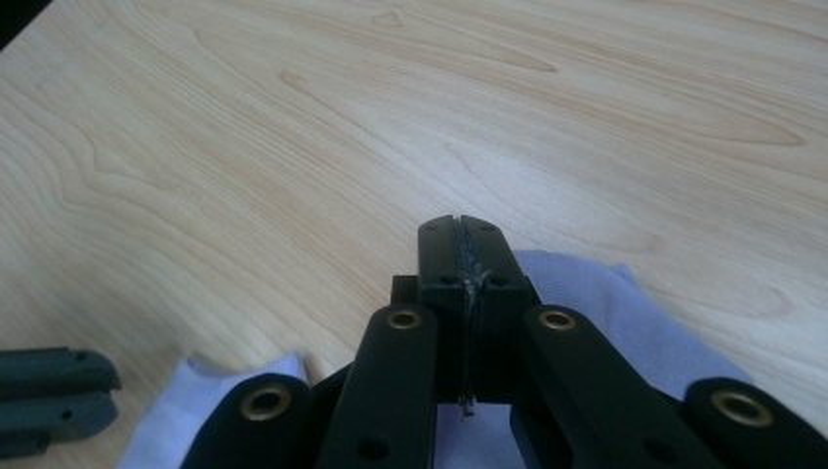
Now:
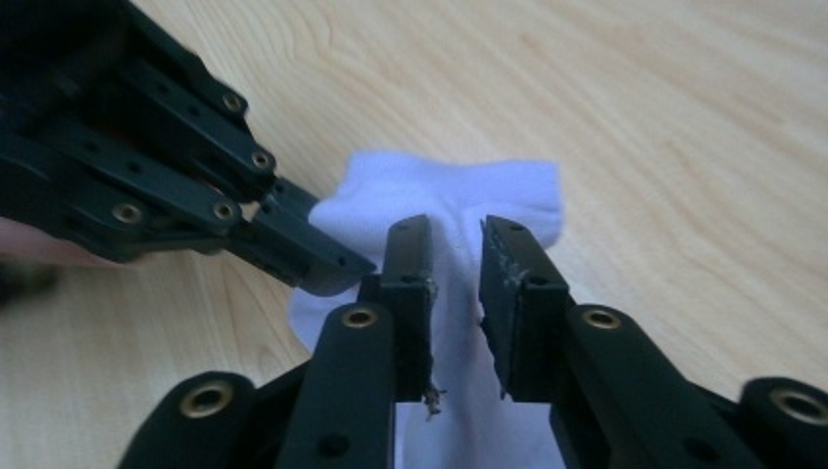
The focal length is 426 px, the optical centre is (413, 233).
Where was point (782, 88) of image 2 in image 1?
[551, 26]
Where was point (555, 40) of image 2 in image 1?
[314, 63]
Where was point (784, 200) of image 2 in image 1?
[574, 170]
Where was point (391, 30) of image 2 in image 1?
[152, 123]
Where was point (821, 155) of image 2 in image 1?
[602, 96]
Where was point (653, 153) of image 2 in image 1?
[434, 166]
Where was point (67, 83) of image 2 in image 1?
out of view
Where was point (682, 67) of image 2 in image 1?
[447, 41]
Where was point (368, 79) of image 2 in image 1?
[139, 195]
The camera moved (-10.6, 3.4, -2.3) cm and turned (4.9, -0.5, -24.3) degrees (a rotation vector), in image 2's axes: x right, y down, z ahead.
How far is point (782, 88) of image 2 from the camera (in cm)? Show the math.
Same point in image 1: (551, 26)
Lens distortion: small
With the camera's turn undone = (551, 26) rotated by (-4.9, 0.5, 24.3) degrees = (614, 140)
Parallax in x = 614 - 782 = -168 px
Pixels from centre = 614 - 413 = 201 px
Depth = (focal length * move right - pixels from centre * move ahead) / parallax = (426 * (-10.6) - 201 * (-2.3)) / (-168) = (-4515.6 - (-462.3)) / (-168) = -4053.3 / (-168) = 24.1 cm
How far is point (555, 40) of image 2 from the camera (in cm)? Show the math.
Same point in image 1: (314, 63)
Lens distortion: small
With the camera's turn undone = (314, 63) rotated by (-4.9, 0.5, 24.3) degrees = (390, 79)
Parallax in x = 390 - 555 = -165 px
Pixels from centre = 390 - 413 = -23 px
Depth = (focal length * move right - pixels from centre * move ahead) / parallax = (426 * (-10.6) - (-23) * (-2.3)) / (-165) = (-4515.6 - 52.9) / (-165) = -4568.5 / (-165) = 27.7 cm
